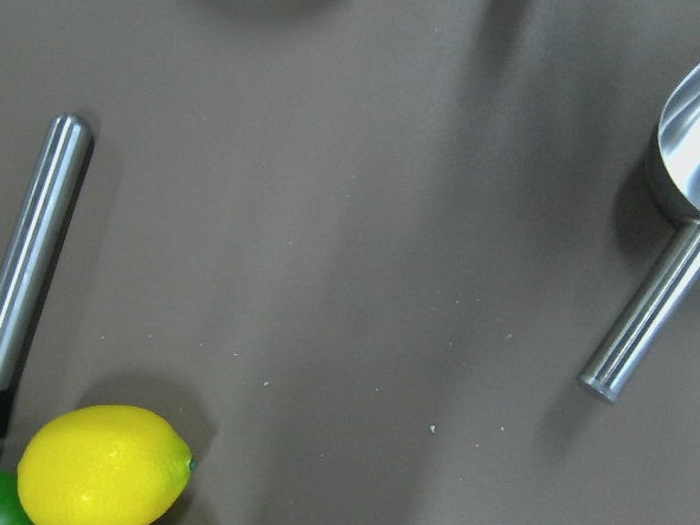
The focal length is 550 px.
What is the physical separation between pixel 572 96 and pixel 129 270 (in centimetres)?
28.2

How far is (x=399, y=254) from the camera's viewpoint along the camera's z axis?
1.036 feet

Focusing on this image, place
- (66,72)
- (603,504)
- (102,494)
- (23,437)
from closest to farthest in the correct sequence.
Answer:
(102,494) → (603,504) → (23,437) → (66,72)

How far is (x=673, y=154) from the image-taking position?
26.4 cm

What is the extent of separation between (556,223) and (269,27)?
21.1 cm

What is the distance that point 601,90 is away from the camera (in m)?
0.311

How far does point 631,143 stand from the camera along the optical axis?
306mm

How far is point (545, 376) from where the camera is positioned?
299 millimetres

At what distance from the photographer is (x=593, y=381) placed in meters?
0.242

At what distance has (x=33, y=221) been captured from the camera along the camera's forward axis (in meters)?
0.326

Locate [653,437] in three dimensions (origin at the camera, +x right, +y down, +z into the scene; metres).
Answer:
(0.158, 0.091, 0.288)

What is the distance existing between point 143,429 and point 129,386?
52 mm

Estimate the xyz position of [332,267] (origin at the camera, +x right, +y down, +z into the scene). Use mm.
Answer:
(-10, 3, 320)

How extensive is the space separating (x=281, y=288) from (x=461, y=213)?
0.113 meters

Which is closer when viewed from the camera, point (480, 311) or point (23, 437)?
point (480, 311)

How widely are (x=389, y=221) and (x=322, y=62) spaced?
0.108 metres

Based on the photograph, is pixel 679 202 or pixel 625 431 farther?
pixel 625 431

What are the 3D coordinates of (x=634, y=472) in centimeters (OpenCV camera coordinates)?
(14.8, 10.9, 28.8)

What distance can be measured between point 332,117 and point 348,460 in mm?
199

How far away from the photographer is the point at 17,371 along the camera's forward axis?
33.9 centimetres

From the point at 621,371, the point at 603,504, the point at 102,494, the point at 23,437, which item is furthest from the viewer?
the point at 23,437

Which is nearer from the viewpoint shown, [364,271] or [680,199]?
[680,199]

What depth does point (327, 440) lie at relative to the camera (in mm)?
310
